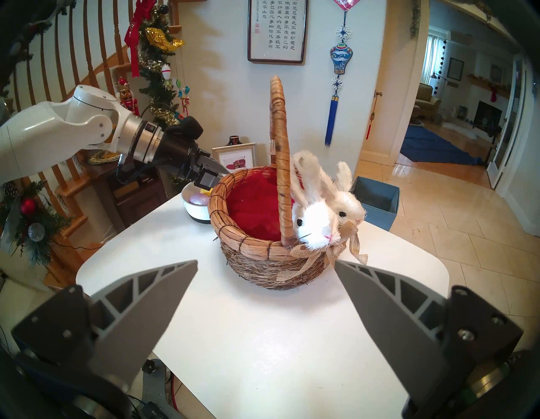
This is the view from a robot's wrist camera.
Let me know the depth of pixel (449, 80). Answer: 4.143 m
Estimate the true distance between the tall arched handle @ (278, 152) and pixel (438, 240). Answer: 1.877 m
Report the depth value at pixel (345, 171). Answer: 0.275 m
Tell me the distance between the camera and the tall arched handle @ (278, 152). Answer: 0.212 m
